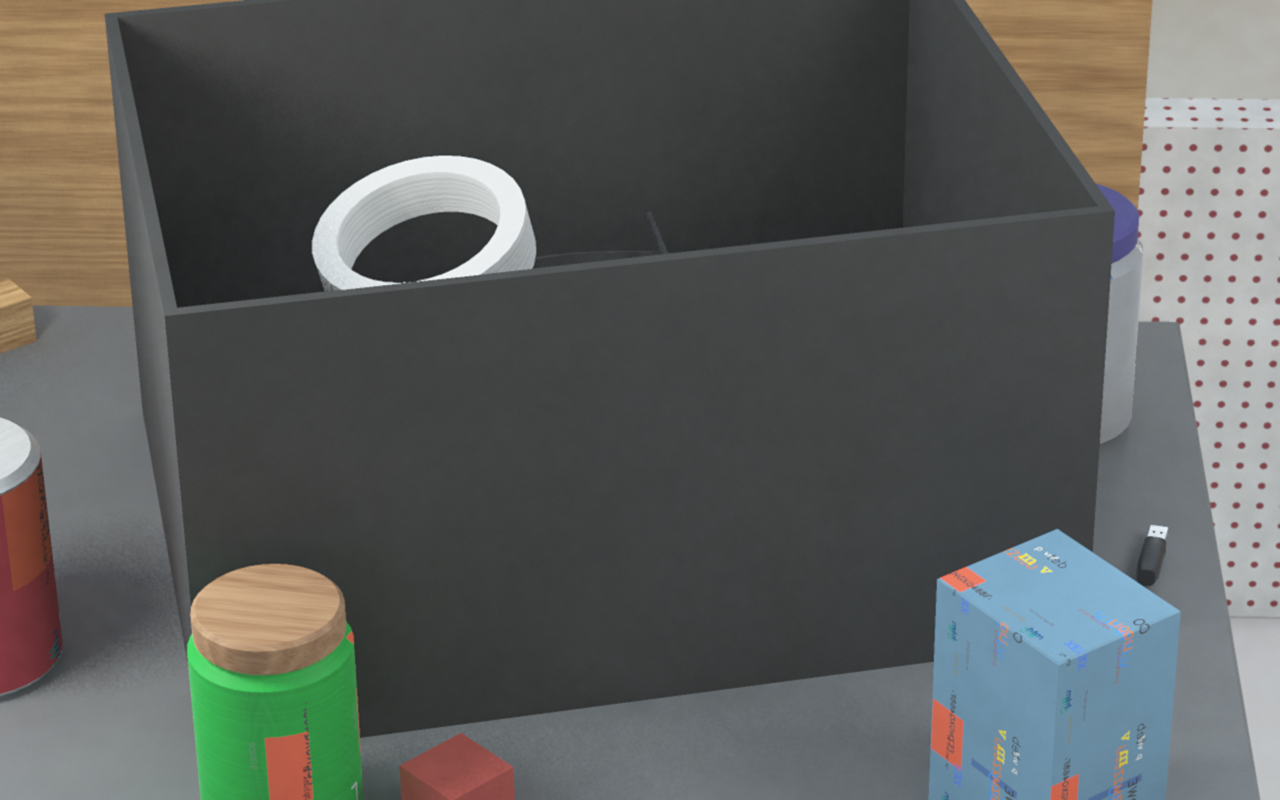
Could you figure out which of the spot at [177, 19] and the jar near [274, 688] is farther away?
spot at [177, 19]
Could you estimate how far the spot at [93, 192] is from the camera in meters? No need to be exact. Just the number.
2.2
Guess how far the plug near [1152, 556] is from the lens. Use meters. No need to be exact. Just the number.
1.6
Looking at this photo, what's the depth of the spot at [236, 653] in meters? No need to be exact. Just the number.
1.4
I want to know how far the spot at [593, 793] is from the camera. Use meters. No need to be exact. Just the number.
1.5
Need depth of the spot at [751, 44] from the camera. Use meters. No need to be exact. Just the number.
1.7
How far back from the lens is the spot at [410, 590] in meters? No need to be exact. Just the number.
1.5
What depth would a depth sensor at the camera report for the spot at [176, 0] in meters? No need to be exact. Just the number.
2.2
